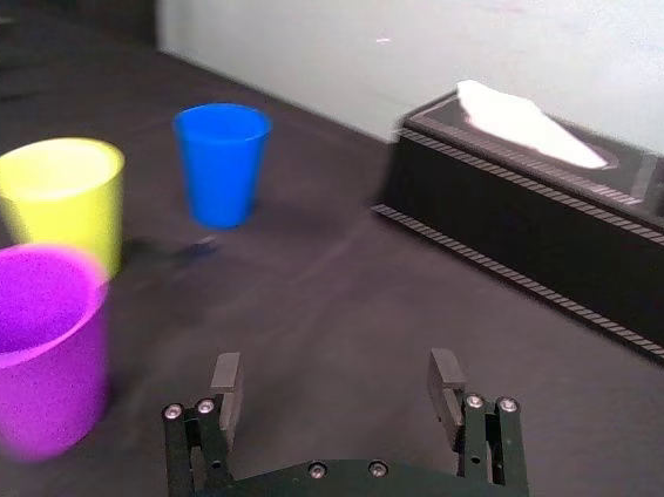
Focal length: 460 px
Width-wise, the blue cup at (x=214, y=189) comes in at 5.8 cm.
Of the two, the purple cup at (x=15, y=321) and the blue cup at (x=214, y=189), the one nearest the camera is the purple cup.
